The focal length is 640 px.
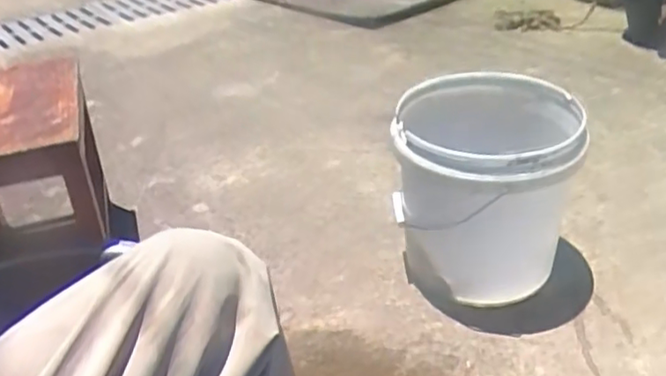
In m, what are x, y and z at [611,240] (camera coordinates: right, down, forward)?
(0.469, 0.088, 1.070)

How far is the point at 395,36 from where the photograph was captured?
1.552m

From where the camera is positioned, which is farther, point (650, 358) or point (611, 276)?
point (611, 276)

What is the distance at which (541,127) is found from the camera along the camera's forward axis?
982 mm

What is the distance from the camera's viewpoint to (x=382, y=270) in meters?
1.043

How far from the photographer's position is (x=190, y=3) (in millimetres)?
2199

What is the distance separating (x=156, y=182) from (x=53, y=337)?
80.1 centimetres

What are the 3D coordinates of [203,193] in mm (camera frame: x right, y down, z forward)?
(-250, 11, 1224)

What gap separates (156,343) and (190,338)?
0.075 ft

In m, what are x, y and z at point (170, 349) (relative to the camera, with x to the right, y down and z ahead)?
(-0.109, 0.108, 0.428)

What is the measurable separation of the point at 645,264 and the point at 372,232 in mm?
441

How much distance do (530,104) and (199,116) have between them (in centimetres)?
79.8

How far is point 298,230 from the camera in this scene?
1.163 meters

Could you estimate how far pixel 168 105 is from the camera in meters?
1.517

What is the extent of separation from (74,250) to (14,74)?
302mm

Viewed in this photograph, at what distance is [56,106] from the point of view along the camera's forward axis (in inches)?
34.70

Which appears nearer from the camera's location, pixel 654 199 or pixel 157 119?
pixel 654 199

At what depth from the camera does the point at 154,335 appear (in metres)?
0.428

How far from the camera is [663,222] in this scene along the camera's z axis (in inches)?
41.72

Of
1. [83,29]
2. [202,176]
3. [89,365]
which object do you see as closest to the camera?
[89,365]

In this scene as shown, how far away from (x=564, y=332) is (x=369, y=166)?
566mm

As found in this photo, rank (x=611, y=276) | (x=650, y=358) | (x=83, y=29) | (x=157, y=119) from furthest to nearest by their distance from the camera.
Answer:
(x=83, y=29), (x=157, y=119), (x=611, y=276), (x=650, y=358)

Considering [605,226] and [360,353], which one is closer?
[360,353]
